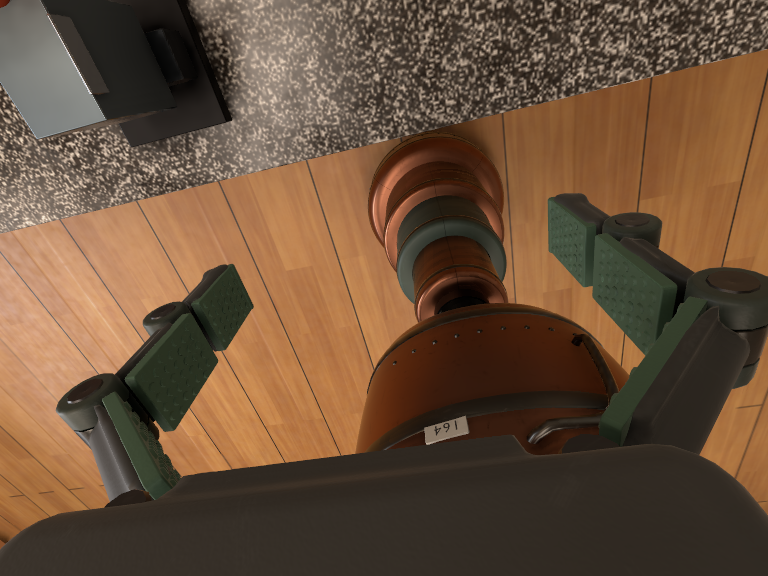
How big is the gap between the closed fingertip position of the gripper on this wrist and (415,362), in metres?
0.33

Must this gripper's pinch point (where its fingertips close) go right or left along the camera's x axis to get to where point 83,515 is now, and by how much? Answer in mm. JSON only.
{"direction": "left", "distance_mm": 43}

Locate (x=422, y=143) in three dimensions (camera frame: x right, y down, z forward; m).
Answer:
(0.134, -0.505, 1.323)

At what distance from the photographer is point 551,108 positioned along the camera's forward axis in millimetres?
1410

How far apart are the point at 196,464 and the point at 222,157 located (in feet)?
8.52

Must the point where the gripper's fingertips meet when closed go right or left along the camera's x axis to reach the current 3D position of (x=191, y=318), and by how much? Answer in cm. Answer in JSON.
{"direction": "left", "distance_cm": 7.2}

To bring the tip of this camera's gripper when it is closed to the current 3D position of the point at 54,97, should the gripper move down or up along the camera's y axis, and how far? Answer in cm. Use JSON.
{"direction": "up", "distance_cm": 18.5}

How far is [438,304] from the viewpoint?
826 mm

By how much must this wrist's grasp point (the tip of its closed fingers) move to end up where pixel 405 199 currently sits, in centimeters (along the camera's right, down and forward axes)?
(6.2, -24.9, 95.8)

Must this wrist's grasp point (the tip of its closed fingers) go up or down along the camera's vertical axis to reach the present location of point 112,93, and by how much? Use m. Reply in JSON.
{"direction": "up", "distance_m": 0.201}

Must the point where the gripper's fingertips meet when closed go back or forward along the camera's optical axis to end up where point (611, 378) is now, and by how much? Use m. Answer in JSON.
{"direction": "forward", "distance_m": 0.200}

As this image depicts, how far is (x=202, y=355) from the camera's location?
0.14 meters

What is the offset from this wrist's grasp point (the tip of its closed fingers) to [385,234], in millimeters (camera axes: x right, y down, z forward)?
(3, -154, 1017)

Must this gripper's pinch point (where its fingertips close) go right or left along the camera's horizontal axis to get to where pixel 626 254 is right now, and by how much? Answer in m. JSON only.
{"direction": "right", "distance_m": 0.066}

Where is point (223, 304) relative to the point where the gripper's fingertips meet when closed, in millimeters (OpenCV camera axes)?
(-69, 21, -10)

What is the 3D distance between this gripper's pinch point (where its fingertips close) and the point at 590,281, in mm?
81

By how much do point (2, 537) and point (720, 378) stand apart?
16.163 feet

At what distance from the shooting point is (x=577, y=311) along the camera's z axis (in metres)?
1.86

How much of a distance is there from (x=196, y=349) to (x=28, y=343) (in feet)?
8.89

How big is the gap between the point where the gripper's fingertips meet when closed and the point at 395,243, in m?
1.04
